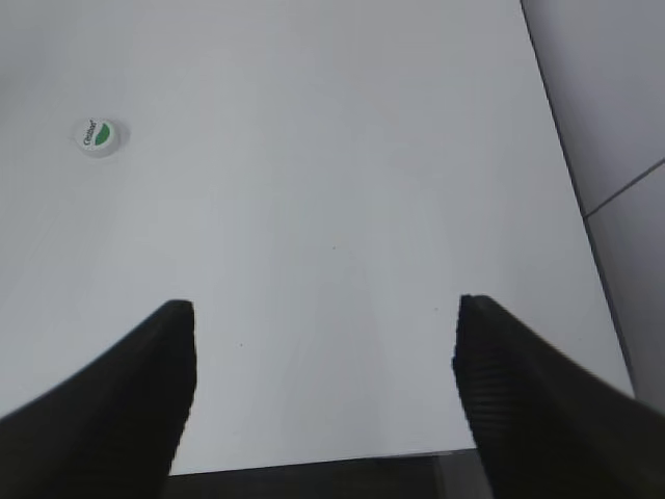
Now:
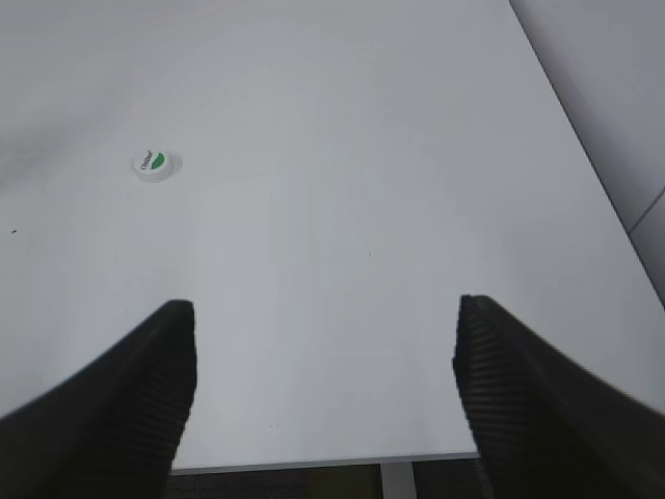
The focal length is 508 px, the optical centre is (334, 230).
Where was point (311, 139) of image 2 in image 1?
[274, 109]
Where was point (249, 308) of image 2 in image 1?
[210, 311]
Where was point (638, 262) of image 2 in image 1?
[591, 261]
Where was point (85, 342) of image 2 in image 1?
[39, 349]
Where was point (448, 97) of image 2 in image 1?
[424, 58]
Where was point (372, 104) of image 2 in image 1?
[341, 65]
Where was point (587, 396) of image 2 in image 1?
on the gripper
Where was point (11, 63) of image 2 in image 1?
out of view
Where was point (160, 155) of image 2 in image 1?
[105, 127]
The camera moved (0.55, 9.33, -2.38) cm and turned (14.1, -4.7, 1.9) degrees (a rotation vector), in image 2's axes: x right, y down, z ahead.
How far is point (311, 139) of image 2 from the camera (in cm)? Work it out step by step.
Same point in image 1: (274, 109)
Lens distortion: small
With the camera's turn undone = (274, 109) rotated by (-14.1, 4.7, -1.9) degrees = (315, 238)
Disparity in y = 238 − 139 = 99 px
Pixels from centre = 238 − 230 = 8 px
Depth = (focal length × move down − pixels from centre × move ahead) ÷ disparity = (508 × 9.33 − 8 × (-2.38)) ÷ 99 = (4739.64 − (-19.04)) ÷ 99 = 4758.68 ÷ 99 = 48.1 cm
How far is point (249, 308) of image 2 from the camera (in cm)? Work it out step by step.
Same point in image 1: (210, 311)
Lens distortion: small
With the camera's turn undone = (210, 311) rotated by (-14.1, 4.7, -1.9) degrees = (251, 448)
Disparity in y = 448 − 308 = 140 px
Pixels from centre = 448 − 230 = 218 px
Depth = (focal length × move down − pixels from centre × move ahead) ÷ disparity = (508 × 9.33 − 218 × (-2.38)) ÷ 140 = (4739.64 − (-518.84)) ÷ 140 = 5258.48 ÷ 140 = 37.6 cm
